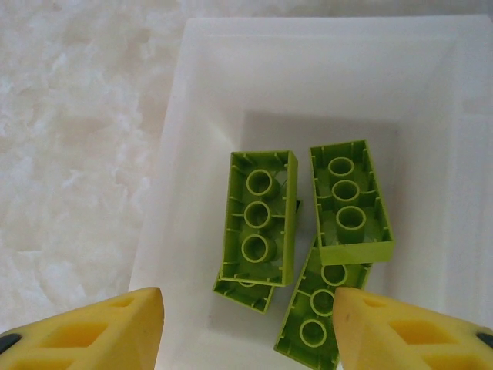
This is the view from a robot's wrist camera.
The containers seen at (177, 193): how do the jaws need to move on all three axes to get there? left by 3.0cm; up by 1.4cm; forward by 4.8cm
